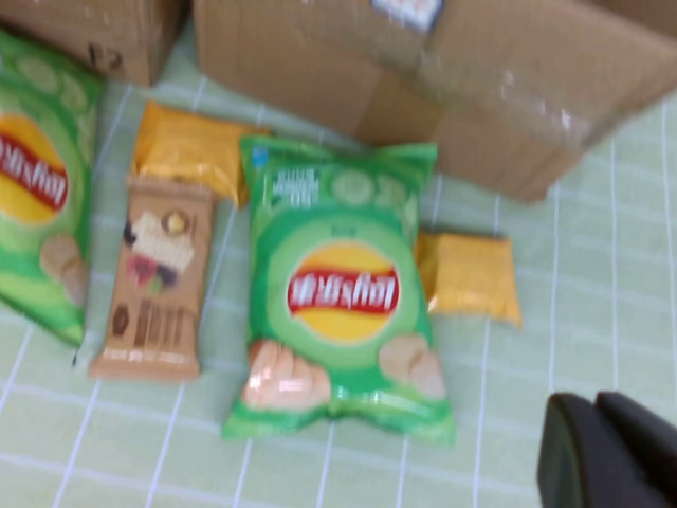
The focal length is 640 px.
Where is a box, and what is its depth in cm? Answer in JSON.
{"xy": [515, 84], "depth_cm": 36.7}
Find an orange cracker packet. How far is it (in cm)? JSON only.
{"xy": [467, 270], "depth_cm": 43.4}
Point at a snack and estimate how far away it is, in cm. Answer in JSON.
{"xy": [342, 346], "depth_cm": 37.0}
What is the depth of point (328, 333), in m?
0.370
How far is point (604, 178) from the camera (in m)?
0.523
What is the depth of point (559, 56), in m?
0.339
